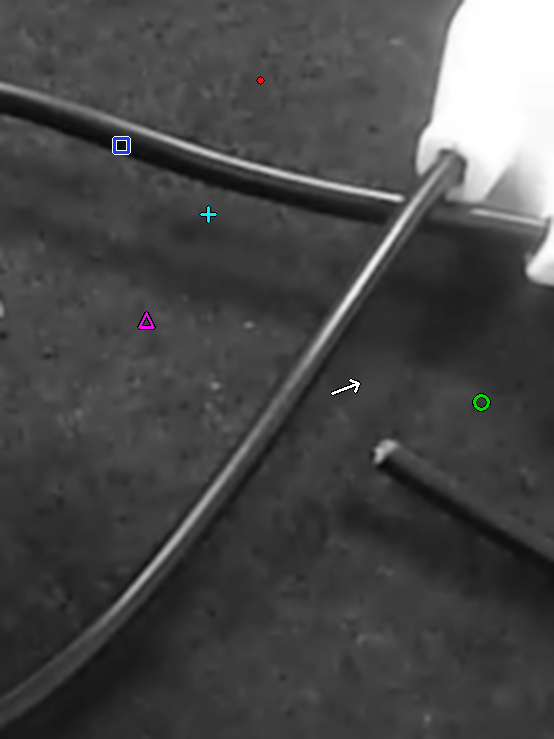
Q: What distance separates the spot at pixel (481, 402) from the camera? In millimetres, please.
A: Roughly 159 mm
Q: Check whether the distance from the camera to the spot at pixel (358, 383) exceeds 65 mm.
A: Yep
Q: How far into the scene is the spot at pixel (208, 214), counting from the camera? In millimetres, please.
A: Roughly 163 mm
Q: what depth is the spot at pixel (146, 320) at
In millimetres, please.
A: Roughly 155 mm
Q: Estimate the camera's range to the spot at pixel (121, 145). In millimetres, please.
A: Roughly 161 mm
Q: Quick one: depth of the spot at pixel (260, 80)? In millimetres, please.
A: Roughly 174 mm
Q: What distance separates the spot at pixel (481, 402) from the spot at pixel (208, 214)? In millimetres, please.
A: Roughly 43 mm
